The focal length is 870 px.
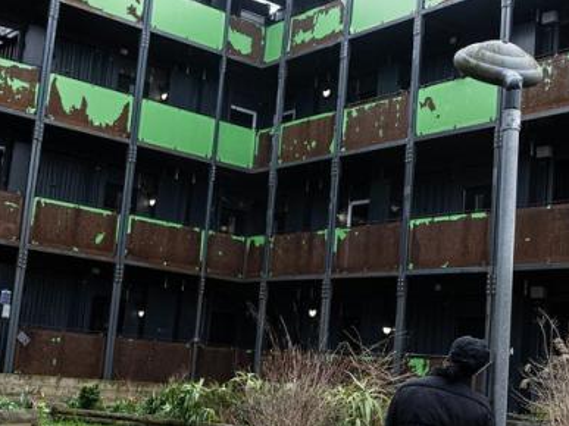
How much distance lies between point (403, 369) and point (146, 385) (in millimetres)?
6551

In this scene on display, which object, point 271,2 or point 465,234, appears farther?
point 271,2

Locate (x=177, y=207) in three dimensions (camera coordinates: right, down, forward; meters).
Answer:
(-3.01, -0.14, 24.46)

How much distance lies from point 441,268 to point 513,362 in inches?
105

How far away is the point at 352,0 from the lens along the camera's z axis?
22.5 meters

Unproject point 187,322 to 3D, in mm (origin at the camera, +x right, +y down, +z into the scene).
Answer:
(-2683, 3028, 24044)

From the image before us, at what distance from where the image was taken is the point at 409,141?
19.9 meters

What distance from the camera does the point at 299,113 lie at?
2578 centimetres

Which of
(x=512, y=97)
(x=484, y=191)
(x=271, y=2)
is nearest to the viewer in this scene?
(x=512, y=97)

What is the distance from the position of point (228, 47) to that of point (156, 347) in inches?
336

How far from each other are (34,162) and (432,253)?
939 cm

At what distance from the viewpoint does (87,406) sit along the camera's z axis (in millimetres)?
15277

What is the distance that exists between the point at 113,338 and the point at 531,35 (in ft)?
39.3

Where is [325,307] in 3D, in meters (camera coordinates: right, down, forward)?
(0.96, 2.22, 20.37)

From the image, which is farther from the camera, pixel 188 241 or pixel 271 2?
pixel 271 2

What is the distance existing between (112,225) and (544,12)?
37.1 feet

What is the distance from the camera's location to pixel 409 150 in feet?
65.0

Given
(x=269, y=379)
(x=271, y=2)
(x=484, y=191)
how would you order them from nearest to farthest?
(x=269, y=379)
(x=484, y=191)
(x=271, y=2)

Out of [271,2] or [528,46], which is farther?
[271,2]

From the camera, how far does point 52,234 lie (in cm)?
2053

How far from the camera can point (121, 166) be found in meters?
23.7

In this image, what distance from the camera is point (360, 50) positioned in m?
23.5

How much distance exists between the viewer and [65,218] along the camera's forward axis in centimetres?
2074
